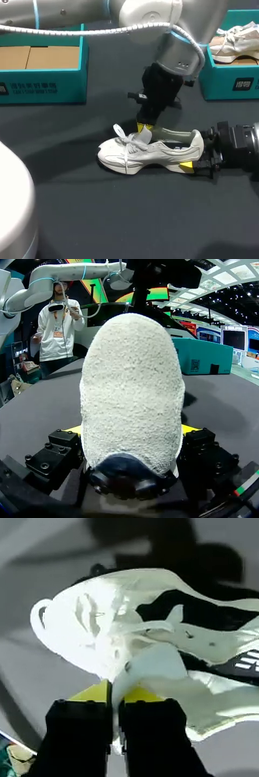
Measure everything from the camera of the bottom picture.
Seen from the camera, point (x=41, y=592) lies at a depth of 260 mm.
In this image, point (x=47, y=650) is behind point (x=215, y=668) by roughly 111 mm.
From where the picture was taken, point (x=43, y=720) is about 381 mm away.
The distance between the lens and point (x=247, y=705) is 150 mm.
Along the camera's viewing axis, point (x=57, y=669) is 305 mm out.
